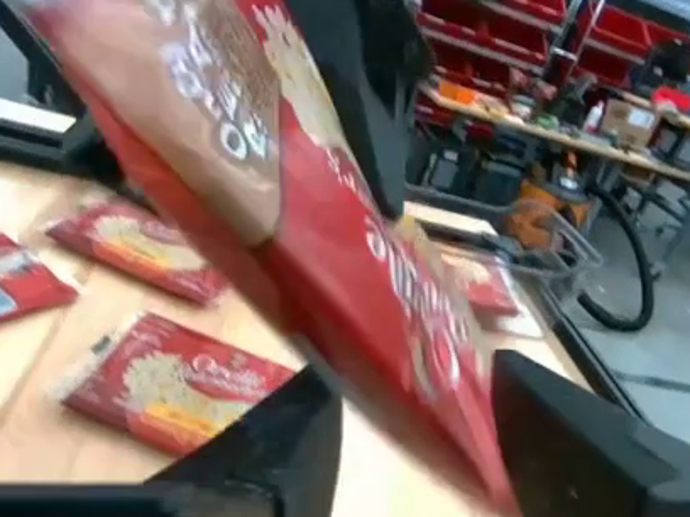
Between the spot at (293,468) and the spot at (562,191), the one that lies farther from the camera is the spot at (562,191).
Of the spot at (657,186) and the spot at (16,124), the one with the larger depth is the spot at (657,186).
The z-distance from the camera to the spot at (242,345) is 447 mm.
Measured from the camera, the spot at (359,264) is 97 mm away.
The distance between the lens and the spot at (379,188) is 142 mm.
